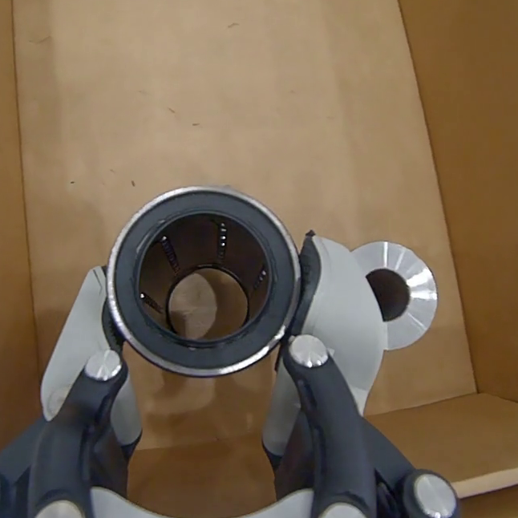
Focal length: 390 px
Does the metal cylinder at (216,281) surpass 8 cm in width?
No.

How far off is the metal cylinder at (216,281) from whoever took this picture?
Roughly 17.8 cm.

